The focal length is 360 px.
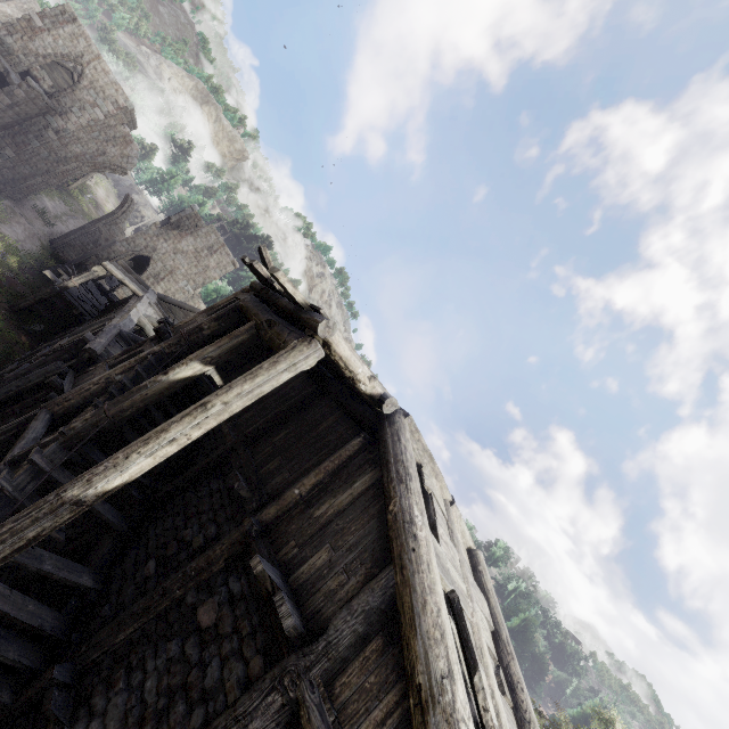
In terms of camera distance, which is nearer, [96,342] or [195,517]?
[195,517]

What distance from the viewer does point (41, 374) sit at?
1016cm

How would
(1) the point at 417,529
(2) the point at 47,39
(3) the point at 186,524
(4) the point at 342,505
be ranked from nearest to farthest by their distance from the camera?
(1) the point at 417,529 → (4) the point at 342,505 → (3) the point at 186,524 → (2) the point at 47,39

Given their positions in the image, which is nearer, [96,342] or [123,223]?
[96,342]

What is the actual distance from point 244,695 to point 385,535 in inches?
88.5

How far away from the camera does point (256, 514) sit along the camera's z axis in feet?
19.7

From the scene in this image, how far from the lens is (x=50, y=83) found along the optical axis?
28.1m

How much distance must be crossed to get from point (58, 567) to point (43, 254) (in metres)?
27.3

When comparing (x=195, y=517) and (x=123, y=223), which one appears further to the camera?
(x=123, y=223)

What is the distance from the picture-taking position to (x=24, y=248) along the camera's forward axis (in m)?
23.1

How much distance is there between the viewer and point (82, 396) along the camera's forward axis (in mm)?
8172

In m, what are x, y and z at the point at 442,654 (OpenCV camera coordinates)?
(0.76, 2.84, 3.57)

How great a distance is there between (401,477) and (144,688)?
4.10 meters

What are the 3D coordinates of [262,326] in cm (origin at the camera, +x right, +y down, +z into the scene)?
(-197, -74, 704)

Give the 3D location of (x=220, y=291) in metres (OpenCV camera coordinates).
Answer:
(-21.45, -10.93, 54.25)

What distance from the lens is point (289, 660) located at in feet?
13.0

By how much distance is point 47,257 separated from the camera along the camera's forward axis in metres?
25.1

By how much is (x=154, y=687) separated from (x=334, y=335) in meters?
5.03

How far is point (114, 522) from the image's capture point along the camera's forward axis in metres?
6.66

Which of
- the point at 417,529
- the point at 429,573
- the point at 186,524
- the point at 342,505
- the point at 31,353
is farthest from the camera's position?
the point at 31,353

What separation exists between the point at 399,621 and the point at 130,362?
7.94 meters

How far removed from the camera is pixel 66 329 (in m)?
21.1

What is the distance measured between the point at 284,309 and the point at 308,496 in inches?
133
